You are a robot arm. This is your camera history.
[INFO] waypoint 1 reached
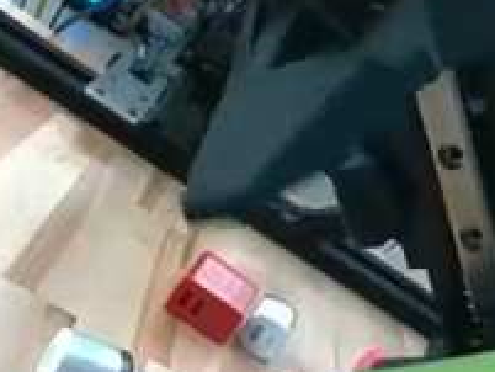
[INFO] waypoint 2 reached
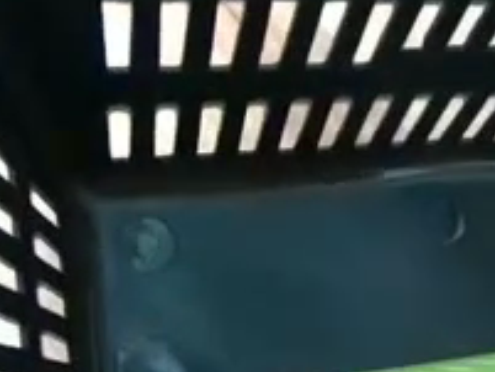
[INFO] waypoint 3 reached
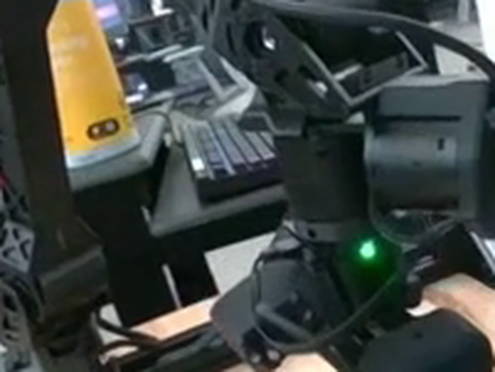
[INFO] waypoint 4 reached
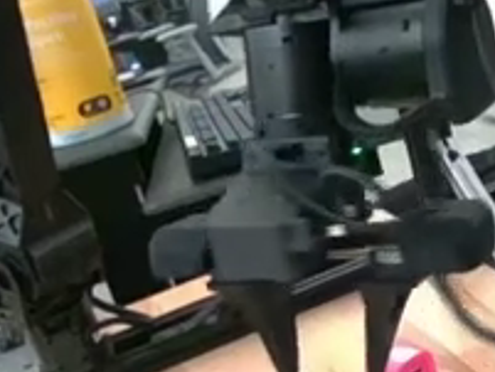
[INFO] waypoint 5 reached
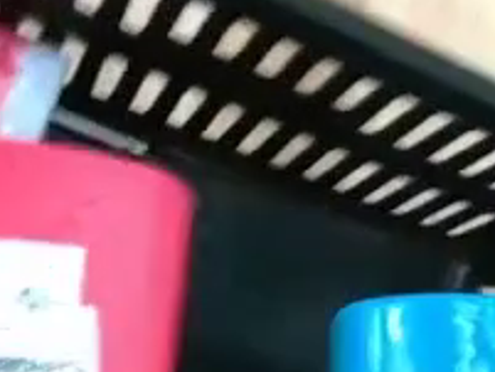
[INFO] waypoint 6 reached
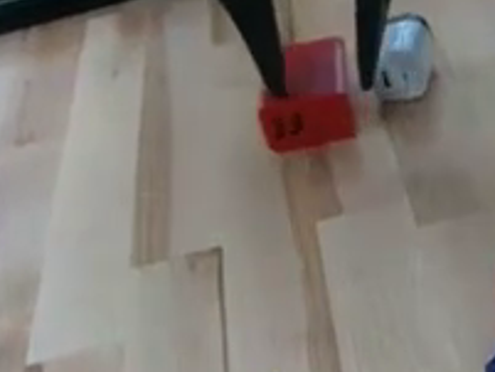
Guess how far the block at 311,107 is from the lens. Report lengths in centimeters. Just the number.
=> 39.9
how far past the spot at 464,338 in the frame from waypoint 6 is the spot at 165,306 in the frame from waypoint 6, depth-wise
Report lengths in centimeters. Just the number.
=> 6.2
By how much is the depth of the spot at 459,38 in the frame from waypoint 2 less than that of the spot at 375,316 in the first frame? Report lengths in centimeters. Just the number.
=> 59.7
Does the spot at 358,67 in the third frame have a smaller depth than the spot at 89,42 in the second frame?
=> no
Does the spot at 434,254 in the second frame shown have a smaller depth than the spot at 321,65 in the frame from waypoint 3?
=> yes
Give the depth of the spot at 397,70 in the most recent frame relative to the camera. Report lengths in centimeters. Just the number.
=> 40.1
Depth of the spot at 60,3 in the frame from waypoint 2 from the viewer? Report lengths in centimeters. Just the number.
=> 10.0
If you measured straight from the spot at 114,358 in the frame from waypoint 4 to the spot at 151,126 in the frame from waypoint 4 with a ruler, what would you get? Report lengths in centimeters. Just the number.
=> 45.3
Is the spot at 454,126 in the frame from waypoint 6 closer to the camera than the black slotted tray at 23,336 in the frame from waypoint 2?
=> no
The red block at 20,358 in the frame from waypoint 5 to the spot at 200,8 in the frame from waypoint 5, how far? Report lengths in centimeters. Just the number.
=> 5.7
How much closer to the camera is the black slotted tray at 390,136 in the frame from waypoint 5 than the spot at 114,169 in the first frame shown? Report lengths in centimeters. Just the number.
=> 51.8
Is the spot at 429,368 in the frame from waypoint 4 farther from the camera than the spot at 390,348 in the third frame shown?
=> yes
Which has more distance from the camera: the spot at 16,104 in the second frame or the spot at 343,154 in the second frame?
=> spot at 343,154 in the second frame
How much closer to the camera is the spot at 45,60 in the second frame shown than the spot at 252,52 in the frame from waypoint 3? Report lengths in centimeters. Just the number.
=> 29.4
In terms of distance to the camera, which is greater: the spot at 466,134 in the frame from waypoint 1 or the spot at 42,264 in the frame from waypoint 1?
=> spot at 42,264 in the frame from waypoint 1
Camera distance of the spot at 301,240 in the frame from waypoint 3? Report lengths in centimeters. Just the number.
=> 43.5
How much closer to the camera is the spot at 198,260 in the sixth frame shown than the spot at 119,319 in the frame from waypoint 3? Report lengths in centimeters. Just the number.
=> 63.7
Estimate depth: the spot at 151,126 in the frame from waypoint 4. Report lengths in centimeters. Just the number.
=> 110.5
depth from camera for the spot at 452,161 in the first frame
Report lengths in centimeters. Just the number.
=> 17.6
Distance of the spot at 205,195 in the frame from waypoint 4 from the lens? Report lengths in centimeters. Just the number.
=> 98.0
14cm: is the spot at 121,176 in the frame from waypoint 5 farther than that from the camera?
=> no
